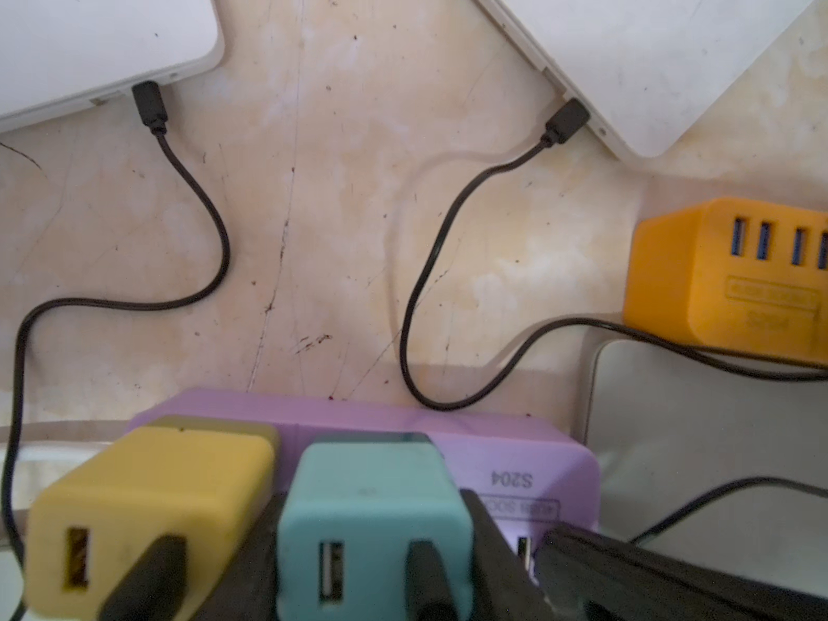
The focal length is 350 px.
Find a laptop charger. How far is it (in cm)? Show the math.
Location: (375, 518)
Edge pixels: (276, 534), (473, 534)
Span in pixels = 473 - 276 = 197 px
Physical span: about 4.2 cm
Distance from the camera = focal length * physical span / span in pixels = 350 * 4.2 / 197 = 7.5 cm
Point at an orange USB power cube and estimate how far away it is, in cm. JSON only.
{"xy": [755, 283], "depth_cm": 12.2}
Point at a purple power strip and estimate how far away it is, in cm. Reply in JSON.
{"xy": [506, 462], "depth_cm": 11.7}
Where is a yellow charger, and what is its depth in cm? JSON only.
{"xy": [147, 490], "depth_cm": 8.0}
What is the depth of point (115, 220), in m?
0.142
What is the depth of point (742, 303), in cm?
12.2
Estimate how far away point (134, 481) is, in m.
0.083
